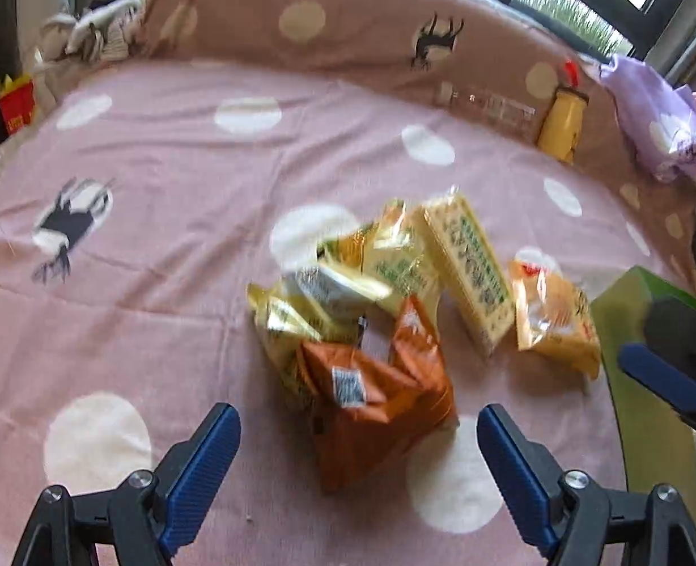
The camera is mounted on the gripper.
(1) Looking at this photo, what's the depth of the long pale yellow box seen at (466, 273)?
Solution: 207 mm
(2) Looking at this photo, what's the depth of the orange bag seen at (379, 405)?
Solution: 134 mm
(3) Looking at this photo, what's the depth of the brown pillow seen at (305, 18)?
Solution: 405 mm
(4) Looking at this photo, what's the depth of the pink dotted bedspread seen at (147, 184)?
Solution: 234 mm
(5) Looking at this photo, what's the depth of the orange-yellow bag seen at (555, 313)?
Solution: 215 mm
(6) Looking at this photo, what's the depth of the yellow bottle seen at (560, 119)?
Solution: 459 mm
